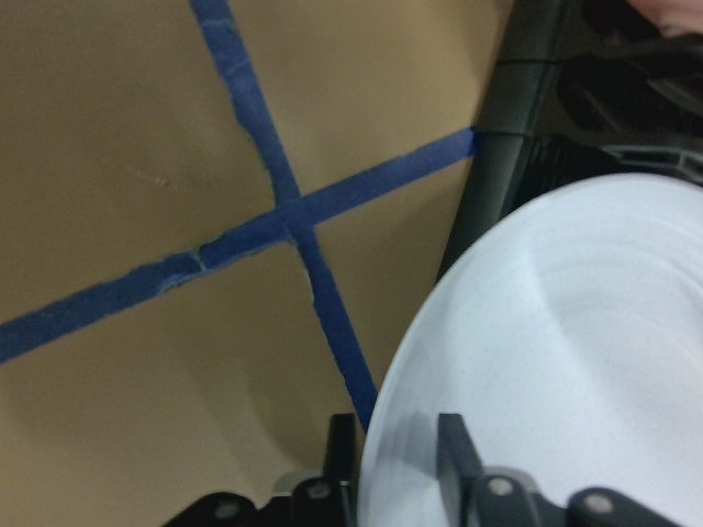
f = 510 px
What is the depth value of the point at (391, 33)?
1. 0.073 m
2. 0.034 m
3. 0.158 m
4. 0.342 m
3.
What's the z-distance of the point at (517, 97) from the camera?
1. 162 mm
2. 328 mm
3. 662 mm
1.
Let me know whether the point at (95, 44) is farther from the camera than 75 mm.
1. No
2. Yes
2.
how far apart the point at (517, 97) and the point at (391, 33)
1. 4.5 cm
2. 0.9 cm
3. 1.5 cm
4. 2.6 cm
1.
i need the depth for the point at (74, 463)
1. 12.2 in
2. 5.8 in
2.
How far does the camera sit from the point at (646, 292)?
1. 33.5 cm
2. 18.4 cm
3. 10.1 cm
2.
